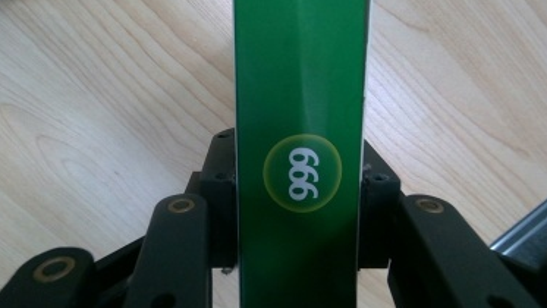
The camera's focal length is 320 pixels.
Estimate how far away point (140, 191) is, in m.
0.215
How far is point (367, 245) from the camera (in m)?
0.081
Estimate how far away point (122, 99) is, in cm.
20.2
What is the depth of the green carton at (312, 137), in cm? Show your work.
Real size ~ 2.8 cm
Endpoints: (236, 137), (361, 137)
Apparent size = 361 - 236 = 125 px
Distance from the camera = focal length * real size / apparent size = 320 * 2.8 / 125 = 7.2 cm
